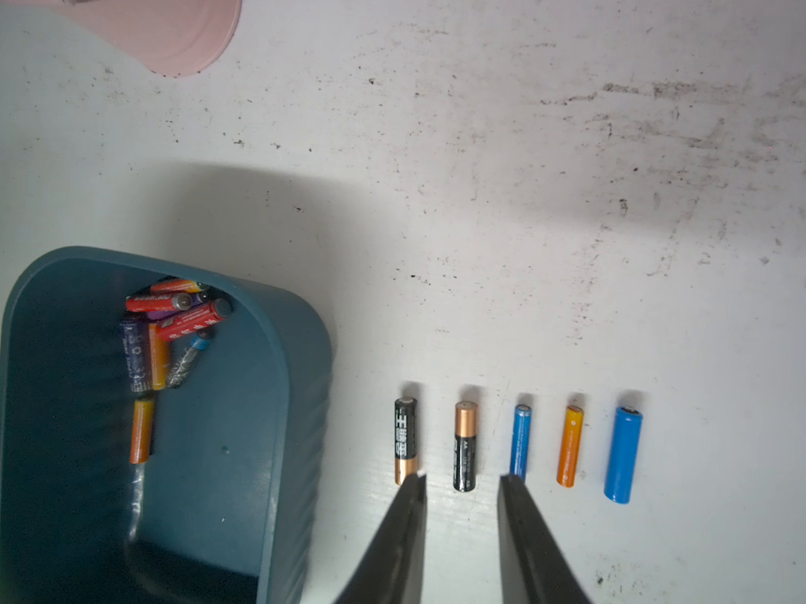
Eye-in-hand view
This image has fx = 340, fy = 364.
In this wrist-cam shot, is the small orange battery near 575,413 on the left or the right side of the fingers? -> Right, no doubt.
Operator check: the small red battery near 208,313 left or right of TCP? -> Left.
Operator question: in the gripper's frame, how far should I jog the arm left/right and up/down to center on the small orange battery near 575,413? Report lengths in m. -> You'd move 0.070m to the right and 0.055m down.
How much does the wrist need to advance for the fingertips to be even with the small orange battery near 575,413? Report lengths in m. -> That'd be 0.087m.
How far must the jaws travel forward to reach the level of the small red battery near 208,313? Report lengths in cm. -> About 12.7cm, forward only.
